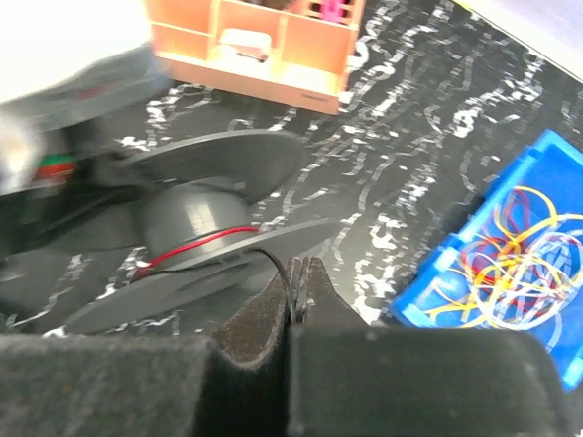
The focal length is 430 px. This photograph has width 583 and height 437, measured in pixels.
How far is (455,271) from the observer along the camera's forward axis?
18.64 inches

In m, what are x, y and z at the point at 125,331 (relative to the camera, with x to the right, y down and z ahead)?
(-0.170, 0.117, 0.456)

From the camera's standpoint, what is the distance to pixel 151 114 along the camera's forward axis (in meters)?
0.542

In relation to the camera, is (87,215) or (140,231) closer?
(87,215)

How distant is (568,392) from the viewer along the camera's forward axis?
44.0cm

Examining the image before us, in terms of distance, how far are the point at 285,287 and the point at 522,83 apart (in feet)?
1.986

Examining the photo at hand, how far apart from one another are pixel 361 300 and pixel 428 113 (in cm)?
26.7

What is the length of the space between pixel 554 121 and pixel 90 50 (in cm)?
61.5

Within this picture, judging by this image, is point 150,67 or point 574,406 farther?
point 574,406

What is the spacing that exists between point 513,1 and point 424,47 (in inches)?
5.88

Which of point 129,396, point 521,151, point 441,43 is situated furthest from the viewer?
point 441,43

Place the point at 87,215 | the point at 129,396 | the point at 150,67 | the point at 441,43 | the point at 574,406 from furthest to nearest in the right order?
the point at 441,43 → the point at 574,406 → the point at 87,215 → the point at 150,67 → the point at 129,396

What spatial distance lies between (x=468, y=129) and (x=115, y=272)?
462 mm

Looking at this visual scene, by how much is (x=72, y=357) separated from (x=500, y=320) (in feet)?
1.535

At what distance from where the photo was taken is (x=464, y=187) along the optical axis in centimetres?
52.1

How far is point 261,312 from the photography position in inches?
3.70

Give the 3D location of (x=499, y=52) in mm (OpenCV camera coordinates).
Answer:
(301, -241, 596)

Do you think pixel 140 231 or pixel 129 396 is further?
pixel 140 231

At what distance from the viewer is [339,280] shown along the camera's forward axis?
0.478 meters

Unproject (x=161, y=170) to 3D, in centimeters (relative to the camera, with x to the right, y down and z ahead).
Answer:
(-7.4, -2.7, 25.3)

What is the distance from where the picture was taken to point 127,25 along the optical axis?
112 mm

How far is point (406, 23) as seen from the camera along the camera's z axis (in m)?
0.608

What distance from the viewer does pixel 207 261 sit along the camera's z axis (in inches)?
10.84
